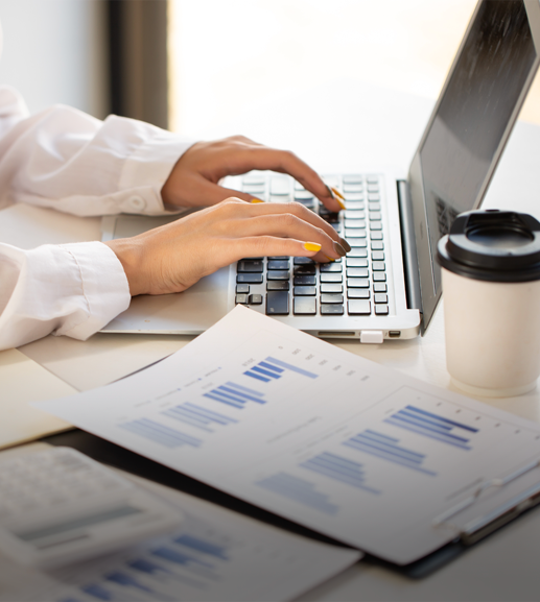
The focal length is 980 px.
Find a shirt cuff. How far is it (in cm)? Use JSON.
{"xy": [97, 287], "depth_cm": 66.9}
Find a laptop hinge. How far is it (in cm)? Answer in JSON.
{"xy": [408, 247], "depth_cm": 76.3}
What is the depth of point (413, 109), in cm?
108.7
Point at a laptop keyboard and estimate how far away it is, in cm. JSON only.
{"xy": [311, 277], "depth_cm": 71.0}
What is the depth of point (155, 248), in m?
0.707
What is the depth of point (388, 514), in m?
0.499
